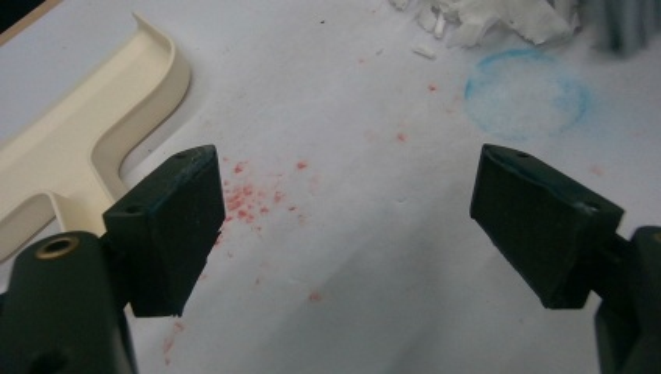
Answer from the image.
How much distance separates the camera from the spot at 466,296 (cm)?
11.2 centimeters

In the actual world, the spot at 306,91 is how far from the spot at 209,195 (cm)?
9.8 centimeters

Of the spot at 343,256 and the spot at 572,278, which lies nearer to the camera?
the spot at 572,278

Assess if the spot at 56,38 is at a larger distance from the camera than the spot at 306,91. Write 1 for yes and 0 for no.
1

how far between the spot at 466,296 and the spot at 343,256
In cm, please.
4.5 centimeters

